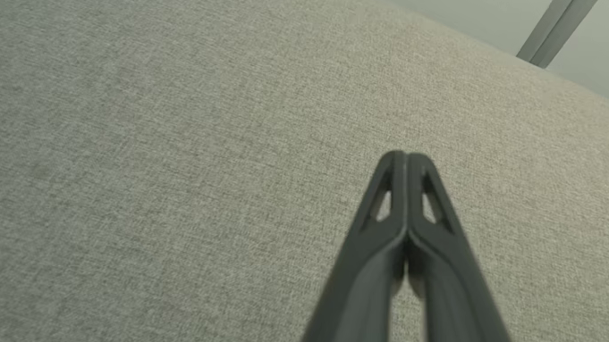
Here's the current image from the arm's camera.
**Question:** Looking at this photo, would you say the surface at <604, 297> is nearer to the camera than the surface at <128, 294>? Write 1 for yes and 0 for no.
**Answer:** 0

**Question:** farther from camera: the surface at <552, 280> than the surface at <28, 231>? Write 1 for yes and 0 for no.
**Answer:** 1

**Question:** How far does the camera sit from the surface at <449, 113>? Round it.
**Answer:** 28 cm

